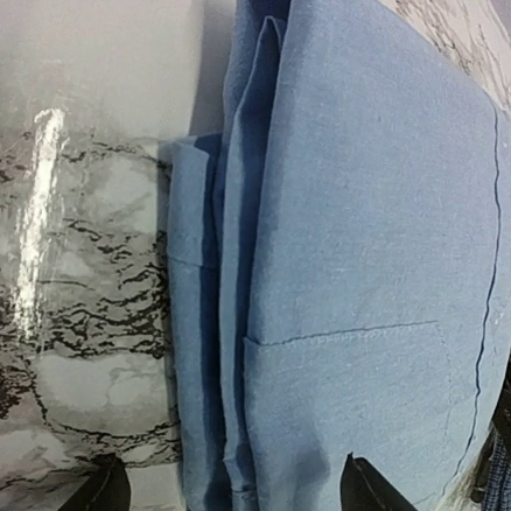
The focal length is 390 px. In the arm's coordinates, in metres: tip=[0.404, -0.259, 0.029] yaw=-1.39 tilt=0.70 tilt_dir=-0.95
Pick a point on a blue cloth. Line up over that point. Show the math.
Blue cloth: pixel (505, 499)
Where the gripper would land: (218, 469)
Offset right in the picture ≈ 0.347 m
Offset up in the picture ≈ -0.224 m
Picture right, in the arm's axes = (cos(yaw), sin(yaw)) = (cos(-1.39), sin(-1.39)) = (0.180, -0.984)
Picture up, in the arm's axes = (-sin(yaw), cos(yaw)) = (0.984, 0.180)
Move = offset right × picture right + offset up × picture up = 0.347 × (0.180, -0.984) + (-0.224) × (0.984, 0.180) = (-0.158, -0.382) m
New position = tip + move = (0.404, -0.259) + (-0.158, -0.382) = (0.246, -0.641) m
Distance to move = √((-0.158)² + (-0.382)²) = 0.413 m
Already lined up (within 0.02 m)? 0.413 ≥ 0.02, so no
